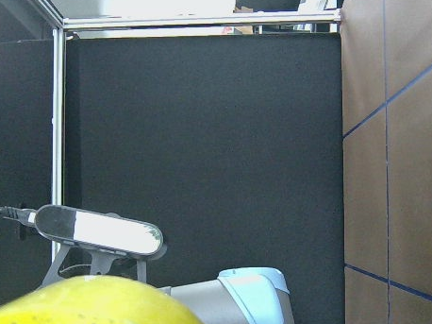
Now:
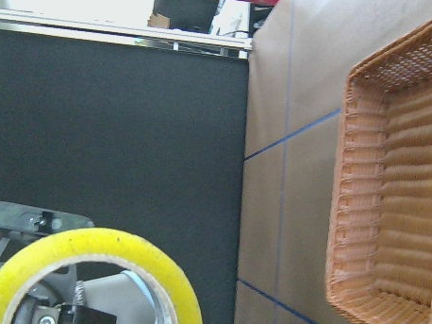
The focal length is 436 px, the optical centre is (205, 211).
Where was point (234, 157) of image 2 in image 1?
[331, 136]
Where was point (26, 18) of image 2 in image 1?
[116, 23]
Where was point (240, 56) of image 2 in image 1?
[331, 29]
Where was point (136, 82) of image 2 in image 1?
[223, 72]
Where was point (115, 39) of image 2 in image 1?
[200, 31]
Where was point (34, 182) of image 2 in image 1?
[134, 180]
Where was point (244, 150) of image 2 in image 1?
[342, 127]
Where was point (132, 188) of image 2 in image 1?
[227, 178]
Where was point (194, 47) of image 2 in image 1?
[281, 27]
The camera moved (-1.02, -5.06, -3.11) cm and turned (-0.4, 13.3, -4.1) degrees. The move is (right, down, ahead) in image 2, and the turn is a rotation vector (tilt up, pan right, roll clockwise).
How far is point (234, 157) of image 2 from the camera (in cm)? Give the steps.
Same point in image 1: (331, 136)
Lens distortion: small
With the camera's turn undone = (331, 136) rotated by (0.4, -13.3, 4.1) degrees = (232, 141)
Disparity in y = 141 - 157 = -16 px
Pixels from centre = 141 - 211 = -70 px
Depth = (focal length * move down - pixels from centre * move ahead) / disparity = (436 * (-5.06) - (-70) * (-3.11)) / (-16) = (-2206.16 - 217.7) / (-16) = -2423.86 / (-16) = 151.5 cm
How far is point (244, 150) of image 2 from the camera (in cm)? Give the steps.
Same point in image 1: (342, 127)
Lens distortion: small
With the camera's turn undone = (342, 127) rotated by (0.4, -13.3, 4.1) degrees = (242, 134)
Disparity in y = 134 - 150 = -16 px
Pixels from centre = 134 - 211 = -77 px
Depth = (focal length * move down - pixels from centre * move ahead) / disparity = (436 * (-5.06) - (-77) * (-3.11)) / (-16) = (-2206.16 - 239.47) / (-16) = -2445.63 / (-16) = 152.9 cm
